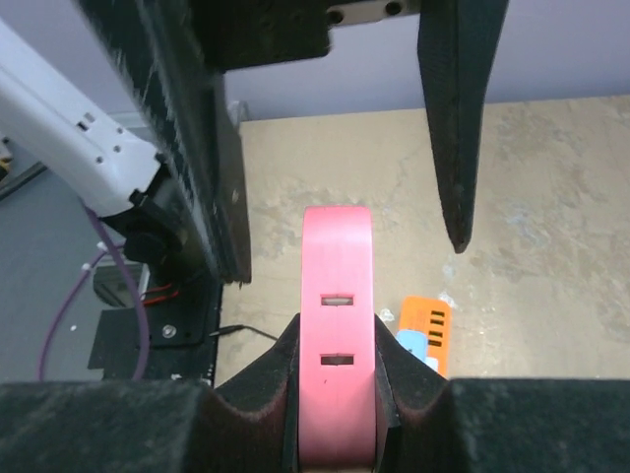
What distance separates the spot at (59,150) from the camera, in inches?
13.6
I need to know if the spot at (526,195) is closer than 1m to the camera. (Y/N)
Y
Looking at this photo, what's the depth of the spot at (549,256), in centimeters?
47.8
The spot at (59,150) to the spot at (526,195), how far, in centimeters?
50.7
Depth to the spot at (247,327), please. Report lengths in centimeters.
46.4
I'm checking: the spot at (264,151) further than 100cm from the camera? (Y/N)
N
